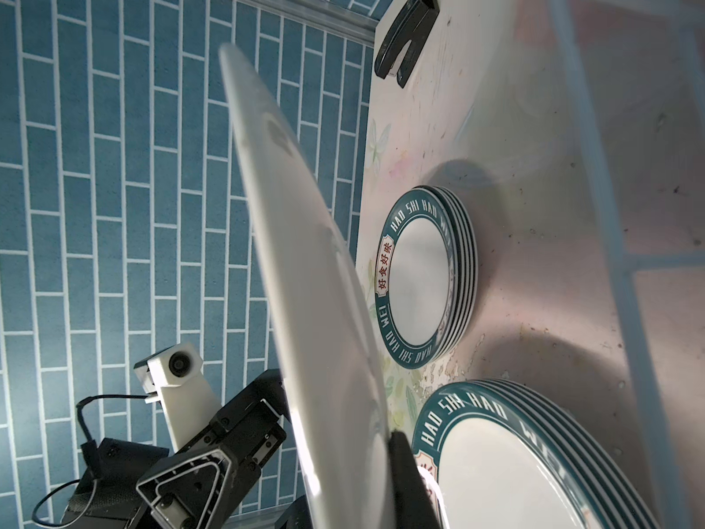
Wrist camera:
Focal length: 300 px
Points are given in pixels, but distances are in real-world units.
Now find how far the spot at pixel column 556, row 502 is from the spot at pixel column 138, row 95. 28in
Between the spot at pixel column 702, row 156 and the spot at pixel column 451, row 270, how far is it? 6in
What's the distance from my viewpoint to the spot at pixel column 702, row 156? 5in
